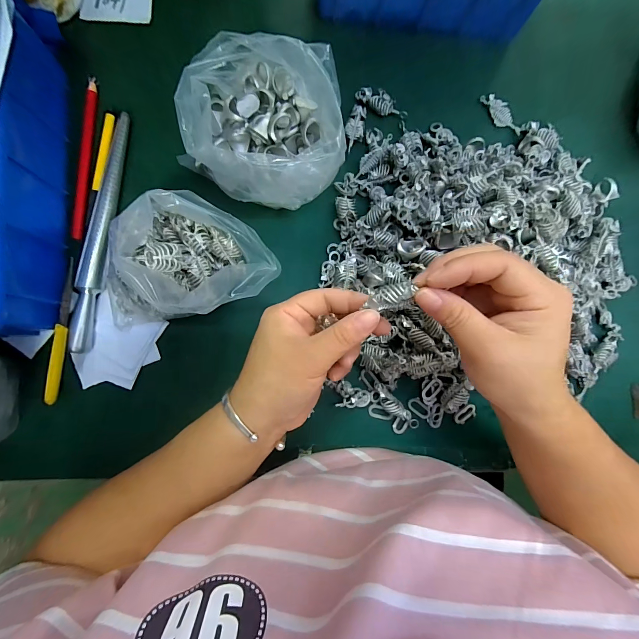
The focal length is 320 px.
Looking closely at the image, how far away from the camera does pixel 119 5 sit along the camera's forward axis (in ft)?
1.11

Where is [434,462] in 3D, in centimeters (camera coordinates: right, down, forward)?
(9.3, 11.6, 25.9)

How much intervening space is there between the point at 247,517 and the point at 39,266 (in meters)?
0.28

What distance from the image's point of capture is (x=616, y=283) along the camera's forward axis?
334mm

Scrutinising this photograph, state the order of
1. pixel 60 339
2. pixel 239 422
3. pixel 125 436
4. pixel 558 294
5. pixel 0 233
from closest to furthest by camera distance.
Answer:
1. pixel 558 294
2. pixel 239 422
3. pixel 0 233
4. pixel 60 339
5. pixel 125 436

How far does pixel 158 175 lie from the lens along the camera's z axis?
333mm

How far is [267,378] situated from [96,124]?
330 mm

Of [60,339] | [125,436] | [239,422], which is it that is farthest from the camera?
[125,436]

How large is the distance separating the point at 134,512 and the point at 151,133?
35.4 centimetres

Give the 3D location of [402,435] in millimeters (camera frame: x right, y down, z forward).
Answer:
(83, 116, 319)

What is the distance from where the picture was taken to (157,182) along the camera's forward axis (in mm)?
331

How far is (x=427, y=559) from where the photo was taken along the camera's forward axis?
17.3 cm

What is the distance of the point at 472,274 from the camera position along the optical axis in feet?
0.60

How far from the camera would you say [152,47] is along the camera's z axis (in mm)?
339

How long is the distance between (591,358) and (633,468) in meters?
0.14

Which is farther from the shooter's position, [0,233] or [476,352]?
[0,233]

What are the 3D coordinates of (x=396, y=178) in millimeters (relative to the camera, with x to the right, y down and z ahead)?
(80, -146, 331)

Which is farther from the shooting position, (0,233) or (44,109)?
(44,109)

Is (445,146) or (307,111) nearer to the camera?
(307,111)

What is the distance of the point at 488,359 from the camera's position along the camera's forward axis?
18.7 cm

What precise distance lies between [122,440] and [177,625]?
0.23 meters

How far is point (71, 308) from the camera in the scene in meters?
0.30

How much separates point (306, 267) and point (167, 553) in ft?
0.81
